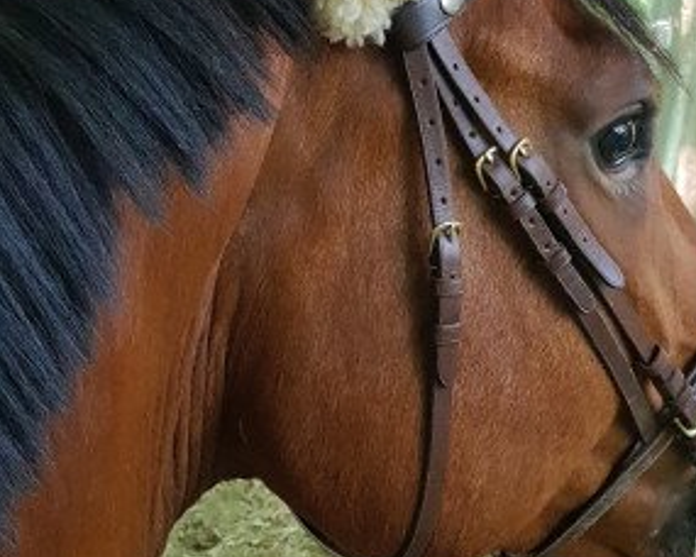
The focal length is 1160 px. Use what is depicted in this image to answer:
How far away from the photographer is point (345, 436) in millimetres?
1142

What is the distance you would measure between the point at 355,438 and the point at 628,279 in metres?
0.34

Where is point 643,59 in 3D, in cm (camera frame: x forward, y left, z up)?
(117, -30, 22)

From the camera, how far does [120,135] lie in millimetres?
938

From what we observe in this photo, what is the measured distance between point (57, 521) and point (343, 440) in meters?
0.29

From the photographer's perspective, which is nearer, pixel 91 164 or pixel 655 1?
pixel 91 164

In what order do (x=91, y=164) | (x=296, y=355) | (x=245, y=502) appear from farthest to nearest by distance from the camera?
(x=245, y=502)
(x=296, y=355)
(x=91, y=164)

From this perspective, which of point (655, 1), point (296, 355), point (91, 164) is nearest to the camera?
point (91, 164)

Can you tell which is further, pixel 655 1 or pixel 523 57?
pixel 655 1

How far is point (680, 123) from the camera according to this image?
291 centimetres

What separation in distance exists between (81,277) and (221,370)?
0.24m

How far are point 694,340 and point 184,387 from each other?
59 cm

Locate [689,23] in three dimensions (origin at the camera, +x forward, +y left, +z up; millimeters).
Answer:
(2683, -804, 600)

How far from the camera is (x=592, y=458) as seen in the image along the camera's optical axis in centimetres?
132

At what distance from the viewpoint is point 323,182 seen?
1074mm

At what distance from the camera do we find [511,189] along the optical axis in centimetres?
110

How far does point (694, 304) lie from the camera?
1.30m

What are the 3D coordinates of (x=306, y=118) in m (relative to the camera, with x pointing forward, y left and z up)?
(1.07, 0.04, 0.15)

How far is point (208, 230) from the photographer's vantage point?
1015mm

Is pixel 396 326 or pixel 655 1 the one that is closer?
pixel 396 326

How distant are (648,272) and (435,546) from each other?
0.37m

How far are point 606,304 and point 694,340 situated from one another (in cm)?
18

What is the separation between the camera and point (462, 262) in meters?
1.11
